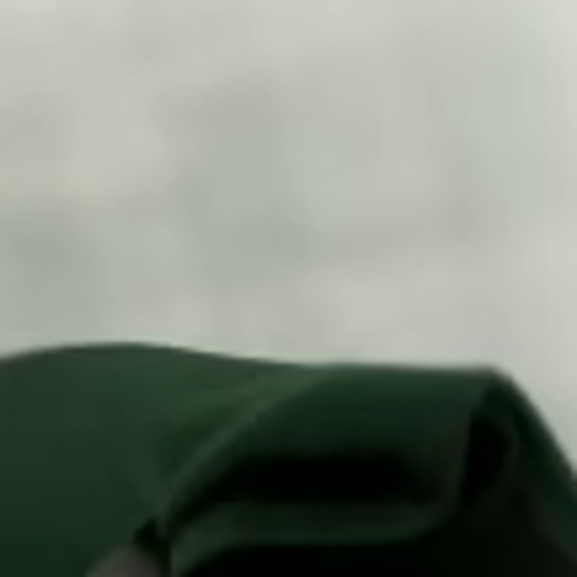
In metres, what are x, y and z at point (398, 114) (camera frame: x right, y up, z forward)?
(0.028, 0.045, 0.321)

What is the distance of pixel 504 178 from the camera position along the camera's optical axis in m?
0.312

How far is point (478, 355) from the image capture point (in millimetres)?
327

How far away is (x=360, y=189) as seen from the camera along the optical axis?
0.332m

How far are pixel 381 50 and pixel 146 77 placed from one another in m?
0.075

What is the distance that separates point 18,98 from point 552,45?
0.556 ft

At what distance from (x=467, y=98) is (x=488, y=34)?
0.055 ft

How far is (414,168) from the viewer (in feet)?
1.059

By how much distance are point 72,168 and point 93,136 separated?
0.046 ft

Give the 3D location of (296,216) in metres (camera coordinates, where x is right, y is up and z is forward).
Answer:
(0.002, 0.020, 0.344)

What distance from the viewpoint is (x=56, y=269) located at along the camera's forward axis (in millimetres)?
393

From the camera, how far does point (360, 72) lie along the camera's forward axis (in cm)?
32.2

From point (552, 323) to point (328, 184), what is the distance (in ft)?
0.230

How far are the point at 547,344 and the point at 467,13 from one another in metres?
0.085

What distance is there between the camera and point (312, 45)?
32.6 centimetres

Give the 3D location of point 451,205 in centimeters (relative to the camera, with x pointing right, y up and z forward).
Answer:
(4.2, 2.1, 32.1)

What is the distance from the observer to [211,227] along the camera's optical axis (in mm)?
359

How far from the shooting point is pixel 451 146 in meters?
0.316
